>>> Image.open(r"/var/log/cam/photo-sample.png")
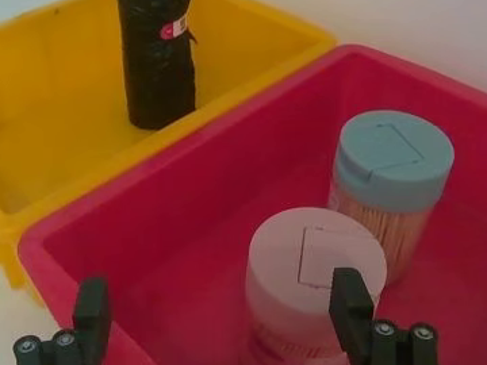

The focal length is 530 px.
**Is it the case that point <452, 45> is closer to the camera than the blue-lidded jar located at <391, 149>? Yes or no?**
No

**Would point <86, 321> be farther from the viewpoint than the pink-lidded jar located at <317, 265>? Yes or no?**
No

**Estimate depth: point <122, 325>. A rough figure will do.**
Approximately 255 mm.

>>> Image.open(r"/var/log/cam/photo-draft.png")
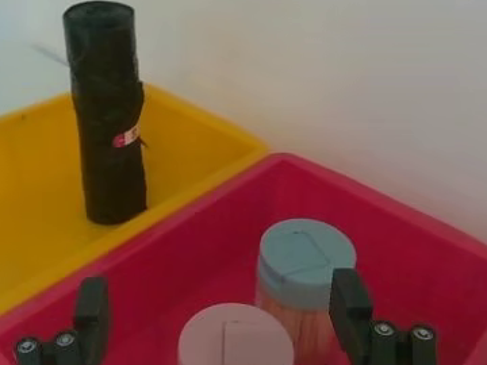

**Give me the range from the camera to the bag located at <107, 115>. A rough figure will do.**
About 342 mm.

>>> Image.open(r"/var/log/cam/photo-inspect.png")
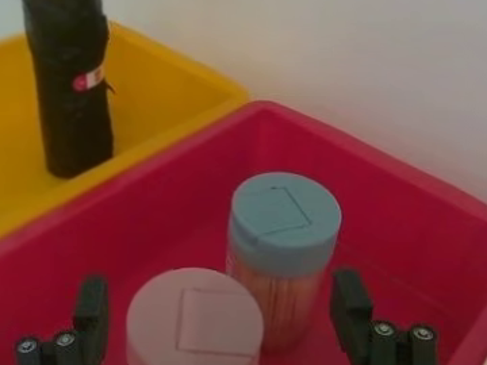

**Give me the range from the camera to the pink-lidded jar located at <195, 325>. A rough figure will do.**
About 196 mm from the camera.

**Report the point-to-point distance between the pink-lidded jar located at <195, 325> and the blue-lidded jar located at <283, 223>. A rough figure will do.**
Roughly 63 mm.

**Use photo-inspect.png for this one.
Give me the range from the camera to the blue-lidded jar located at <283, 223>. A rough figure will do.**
Close to 235 mm.

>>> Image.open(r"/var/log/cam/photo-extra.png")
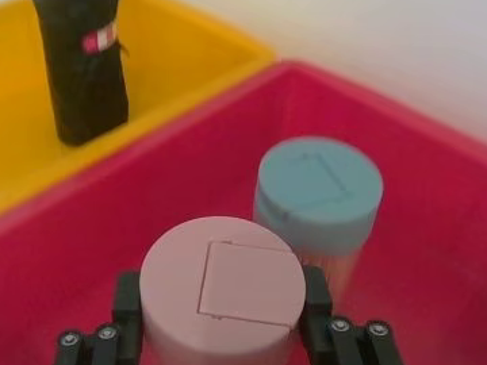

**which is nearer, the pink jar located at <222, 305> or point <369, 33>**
That would be the pink jar located at <222, 305>.

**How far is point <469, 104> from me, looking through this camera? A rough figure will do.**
Estimated at 308 mm.

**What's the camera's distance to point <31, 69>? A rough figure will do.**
It's 378 mm away.

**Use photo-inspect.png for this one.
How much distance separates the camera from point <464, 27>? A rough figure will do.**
Around 291 mm.

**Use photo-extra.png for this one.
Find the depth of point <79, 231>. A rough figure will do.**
About 246 mm.

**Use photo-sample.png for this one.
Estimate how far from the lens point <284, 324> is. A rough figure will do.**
It's 184 mm away.

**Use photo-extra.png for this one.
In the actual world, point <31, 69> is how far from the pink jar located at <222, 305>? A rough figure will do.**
294 mm or so.

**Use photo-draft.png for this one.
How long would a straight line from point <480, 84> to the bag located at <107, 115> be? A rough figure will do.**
That's roughly 229 mm.

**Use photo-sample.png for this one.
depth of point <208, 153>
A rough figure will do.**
Estimated at 266 mm.

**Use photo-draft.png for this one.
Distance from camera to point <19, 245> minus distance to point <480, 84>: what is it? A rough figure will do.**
About 55 mm further away.

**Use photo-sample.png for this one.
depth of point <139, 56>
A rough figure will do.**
Its depth is about 323 mm.

